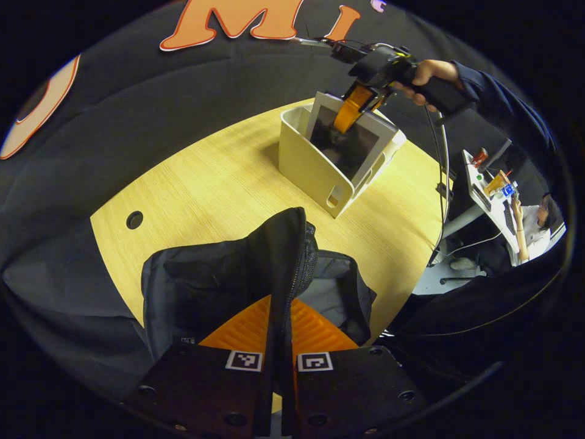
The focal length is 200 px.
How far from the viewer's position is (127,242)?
1.223ft

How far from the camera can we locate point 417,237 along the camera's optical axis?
494mm

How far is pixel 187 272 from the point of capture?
12.23 inches

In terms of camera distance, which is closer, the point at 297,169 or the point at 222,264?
the point at 222,264

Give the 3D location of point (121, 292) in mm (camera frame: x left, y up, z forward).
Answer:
(415, -202, 307)

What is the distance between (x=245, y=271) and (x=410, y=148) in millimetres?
866

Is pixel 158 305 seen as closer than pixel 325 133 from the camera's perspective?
Yes

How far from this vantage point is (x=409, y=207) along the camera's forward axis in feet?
1.789

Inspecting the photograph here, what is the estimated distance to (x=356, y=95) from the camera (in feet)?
0.707

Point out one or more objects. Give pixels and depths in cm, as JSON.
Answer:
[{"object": "pale wooden table", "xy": [206, 183], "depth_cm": 48.4}, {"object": "schoolbag", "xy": [231, 274], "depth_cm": 32.7}]

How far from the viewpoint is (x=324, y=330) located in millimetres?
92

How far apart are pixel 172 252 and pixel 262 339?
0.328 meters

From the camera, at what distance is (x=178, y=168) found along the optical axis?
498 millimetres

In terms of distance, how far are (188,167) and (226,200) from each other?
18.9 cm

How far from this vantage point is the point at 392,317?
372 mm

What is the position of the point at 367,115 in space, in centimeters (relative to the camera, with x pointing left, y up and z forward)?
(-12.1, 18.5, 25.1)

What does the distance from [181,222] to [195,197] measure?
8.3cm

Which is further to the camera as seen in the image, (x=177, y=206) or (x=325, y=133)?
(x=177, y=206)
